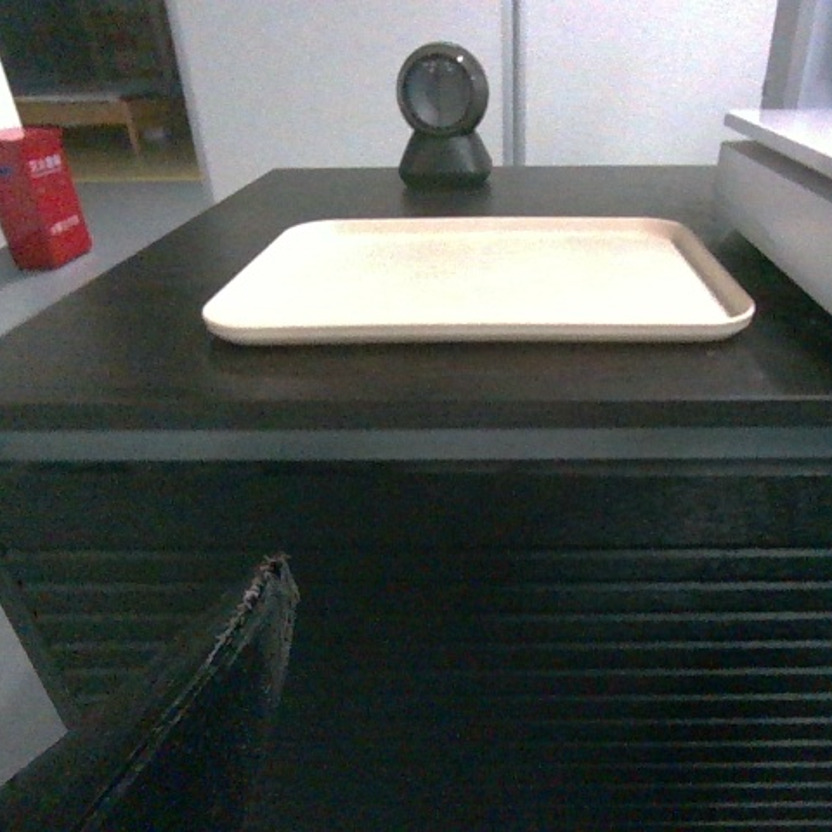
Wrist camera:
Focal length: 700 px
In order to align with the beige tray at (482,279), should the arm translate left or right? left
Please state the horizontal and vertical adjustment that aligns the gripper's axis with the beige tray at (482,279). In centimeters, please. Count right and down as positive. -2.8, 7.9
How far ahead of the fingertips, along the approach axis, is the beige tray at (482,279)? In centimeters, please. 37.5
